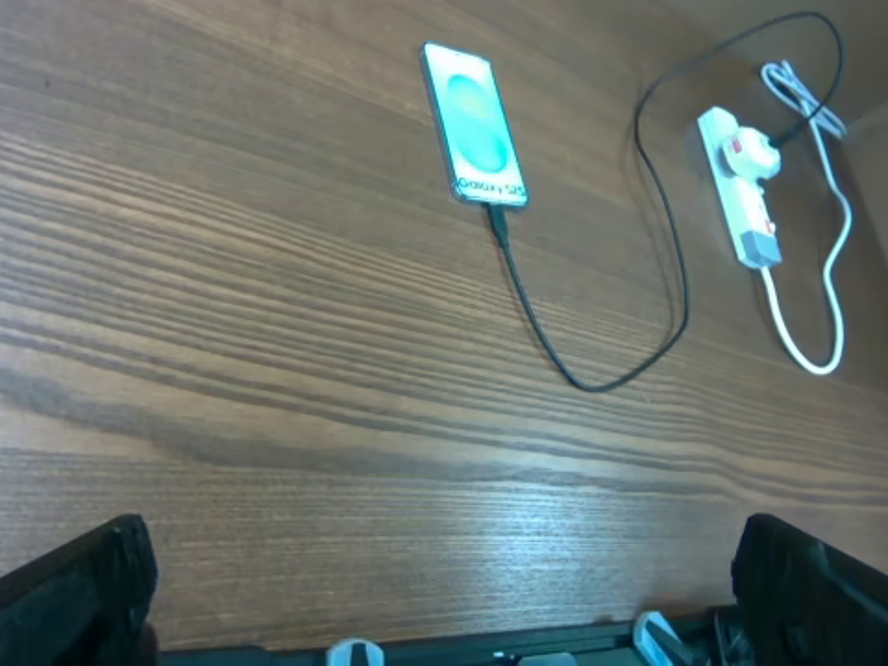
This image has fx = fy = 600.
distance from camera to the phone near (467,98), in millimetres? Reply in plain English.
The phone near (467,98) sits 484 millimetres from the camera.
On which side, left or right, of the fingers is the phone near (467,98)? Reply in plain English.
The lateral correction needed for the phone near (467,98) is to the right.
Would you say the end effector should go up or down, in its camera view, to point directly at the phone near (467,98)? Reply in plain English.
The gripper, to aim squarely at the phone near (467,98), must move in the image up.
